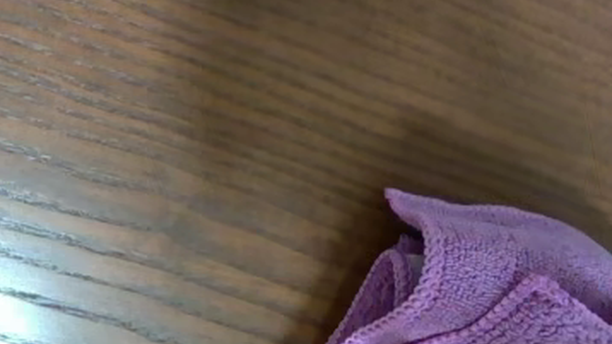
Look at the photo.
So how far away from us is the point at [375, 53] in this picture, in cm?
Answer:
18.3 cm.
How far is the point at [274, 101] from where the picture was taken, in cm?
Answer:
17.5 cm.
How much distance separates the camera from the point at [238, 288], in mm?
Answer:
181 mm.
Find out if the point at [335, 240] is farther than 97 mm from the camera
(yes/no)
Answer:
Yes.
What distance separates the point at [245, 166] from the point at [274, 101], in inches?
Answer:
0.9 in.
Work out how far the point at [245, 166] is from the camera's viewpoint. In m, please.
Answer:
0.176 m.
